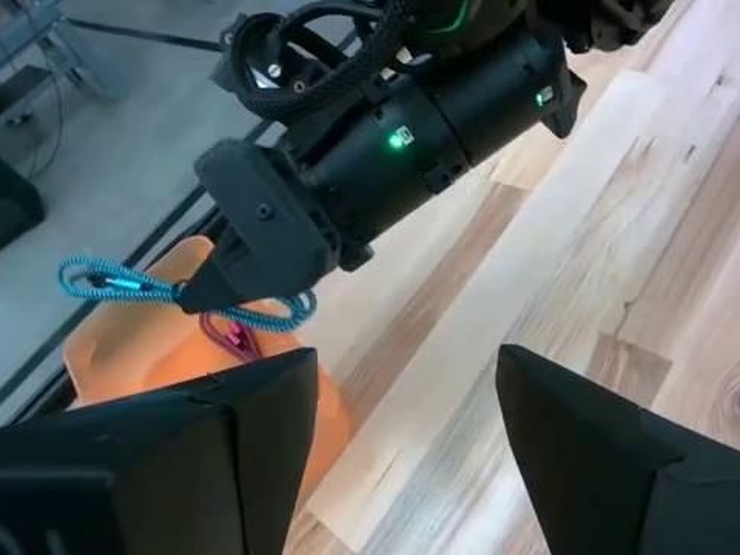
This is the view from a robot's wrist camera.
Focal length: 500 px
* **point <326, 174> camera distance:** 19.4 centimeters
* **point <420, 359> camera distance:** 33.1 centimeters
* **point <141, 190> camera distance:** 218.1 centimeters
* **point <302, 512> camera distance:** 29.8 centimeters
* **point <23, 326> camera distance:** 192.0 centimeters
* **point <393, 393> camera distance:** 32.3 centimeters
